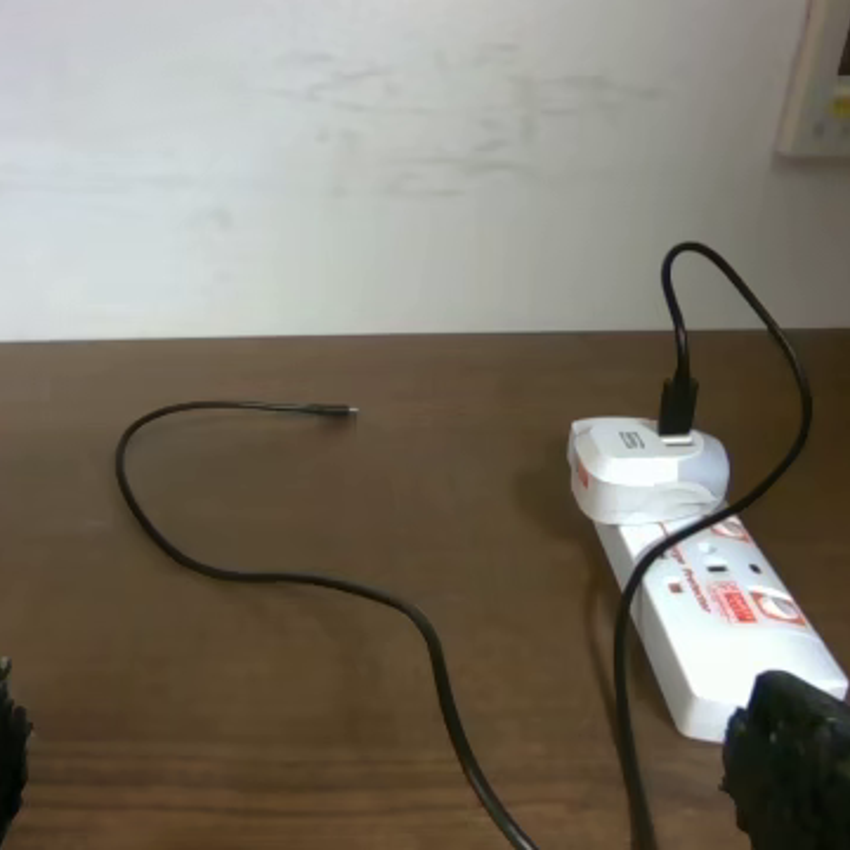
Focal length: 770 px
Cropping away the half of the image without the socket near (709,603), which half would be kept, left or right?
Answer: right
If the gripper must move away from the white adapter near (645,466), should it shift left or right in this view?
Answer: left
